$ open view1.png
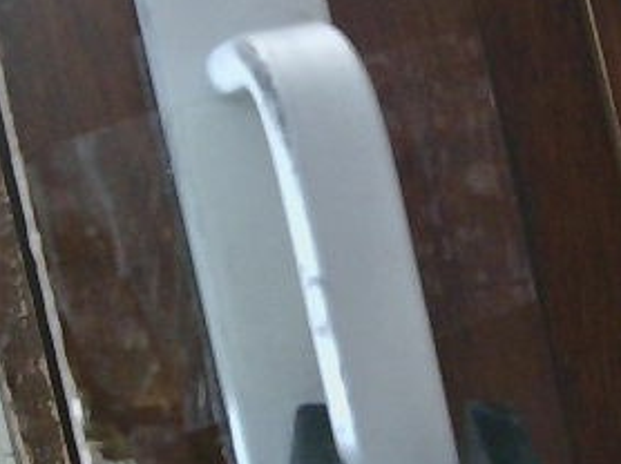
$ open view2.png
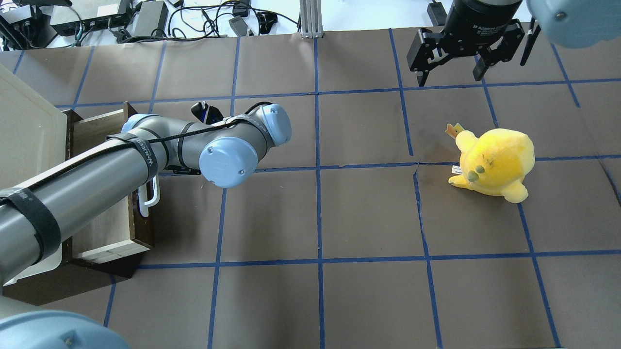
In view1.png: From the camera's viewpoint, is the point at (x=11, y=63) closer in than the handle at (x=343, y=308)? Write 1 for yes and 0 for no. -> 0
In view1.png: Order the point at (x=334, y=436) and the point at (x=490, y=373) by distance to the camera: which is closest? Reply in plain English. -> The point at (x=334, y=436) is nearer.
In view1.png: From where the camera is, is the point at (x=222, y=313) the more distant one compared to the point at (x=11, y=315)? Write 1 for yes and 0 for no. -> 0
